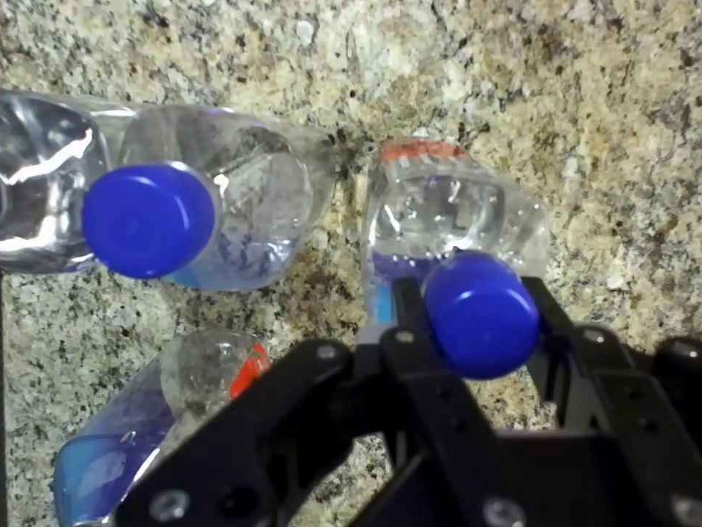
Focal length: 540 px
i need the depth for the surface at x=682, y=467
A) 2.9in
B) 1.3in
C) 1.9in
A)
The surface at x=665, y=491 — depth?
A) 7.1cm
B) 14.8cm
A)
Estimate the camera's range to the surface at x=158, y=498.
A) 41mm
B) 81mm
B)
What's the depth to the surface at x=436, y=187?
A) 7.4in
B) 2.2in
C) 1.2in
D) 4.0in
A)
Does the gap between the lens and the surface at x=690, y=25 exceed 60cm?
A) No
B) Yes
A)
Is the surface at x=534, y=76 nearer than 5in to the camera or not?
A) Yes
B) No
B)
